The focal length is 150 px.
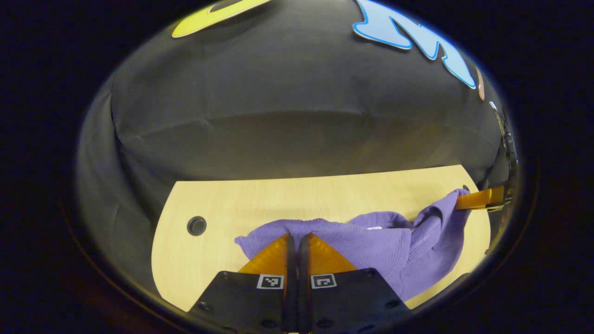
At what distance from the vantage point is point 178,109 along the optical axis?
0.764ft

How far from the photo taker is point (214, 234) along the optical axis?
0.257 metres

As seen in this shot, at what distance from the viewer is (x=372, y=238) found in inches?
5.64

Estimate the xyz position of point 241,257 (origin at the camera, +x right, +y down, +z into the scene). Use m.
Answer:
(-0.107, 0.188, 0.222)

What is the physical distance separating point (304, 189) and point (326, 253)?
0.255m

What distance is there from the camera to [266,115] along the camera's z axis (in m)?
0.271

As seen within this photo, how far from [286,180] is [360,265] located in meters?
0.283

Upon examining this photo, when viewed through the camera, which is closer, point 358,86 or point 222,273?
point 222,273

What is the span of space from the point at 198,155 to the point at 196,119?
0.407 feet

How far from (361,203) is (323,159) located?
14.9 centimetres

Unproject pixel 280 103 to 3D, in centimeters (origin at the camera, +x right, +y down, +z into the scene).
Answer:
(-3.0, -14.4, 25.2)

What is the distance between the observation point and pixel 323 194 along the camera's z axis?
33.5 centimetres

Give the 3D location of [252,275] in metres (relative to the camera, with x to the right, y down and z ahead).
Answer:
(-0.025, 0.067, 0.061)

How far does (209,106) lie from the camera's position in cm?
24.5

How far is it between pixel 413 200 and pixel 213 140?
1.765 ft

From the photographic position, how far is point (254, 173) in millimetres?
390

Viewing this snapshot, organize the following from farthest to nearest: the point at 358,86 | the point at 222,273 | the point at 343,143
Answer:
the point at 343,143 > the point at 358,86 > the point at 222,273

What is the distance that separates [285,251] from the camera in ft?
0.330

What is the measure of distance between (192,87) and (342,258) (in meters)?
0.384

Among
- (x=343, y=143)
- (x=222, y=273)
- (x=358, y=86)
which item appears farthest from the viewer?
(x=343, y=143)

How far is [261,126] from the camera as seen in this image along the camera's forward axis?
290mm

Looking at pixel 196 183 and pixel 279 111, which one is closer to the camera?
pixel 279 111

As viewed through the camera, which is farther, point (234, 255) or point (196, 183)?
point (196, 183)
